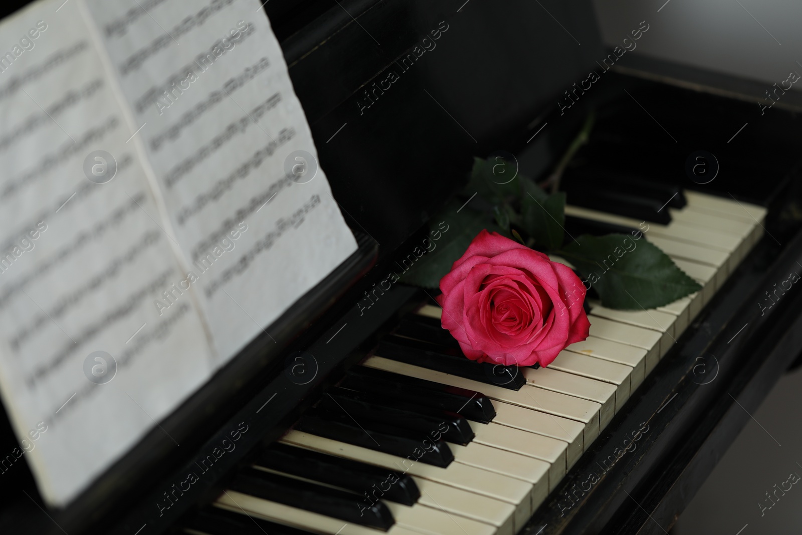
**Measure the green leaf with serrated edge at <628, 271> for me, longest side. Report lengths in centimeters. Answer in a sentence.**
I'd say 8.0 centimetres.

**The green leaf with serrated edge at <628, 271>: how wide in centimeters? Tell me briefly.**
Maybe 4.1 centimetres.

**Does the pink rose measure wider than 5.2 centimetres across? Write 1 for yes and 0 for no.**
1

